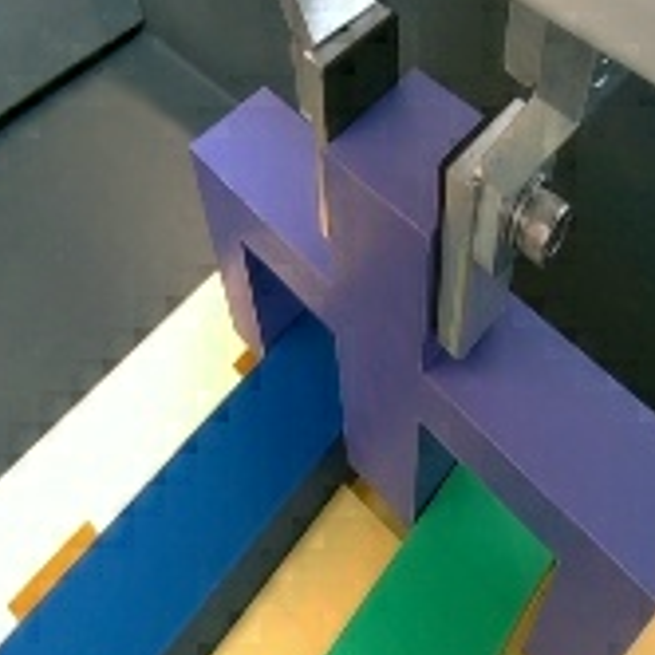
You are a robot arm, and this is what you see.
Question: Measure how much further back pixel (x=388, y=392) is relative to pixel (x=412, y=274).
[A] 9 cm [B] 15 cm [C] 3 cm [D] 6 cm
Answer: [C] 3 cm

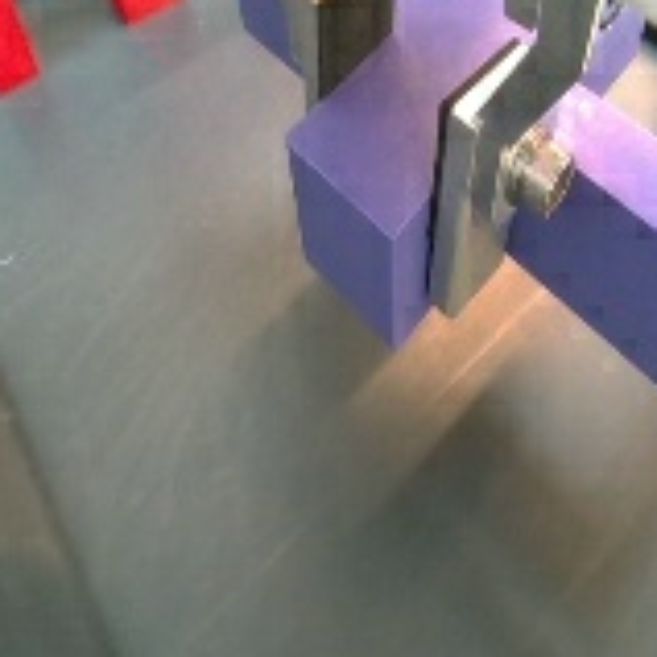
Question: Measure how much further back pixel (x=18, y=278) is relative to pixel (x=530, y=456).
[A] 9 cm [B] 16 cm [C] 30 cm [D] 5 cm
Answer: [D] 5 cm

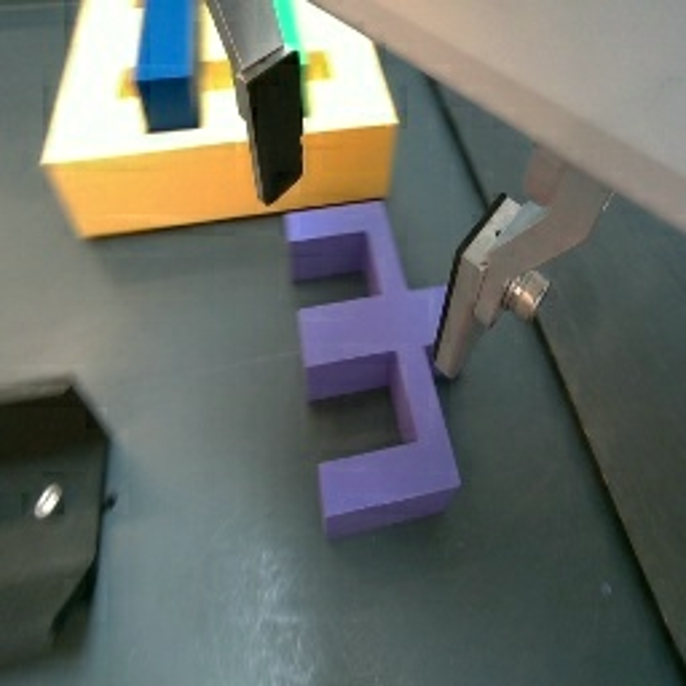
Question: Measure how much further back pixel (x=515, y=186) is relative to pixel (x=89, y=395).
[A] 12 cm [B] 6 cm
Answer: [B] 6 cm

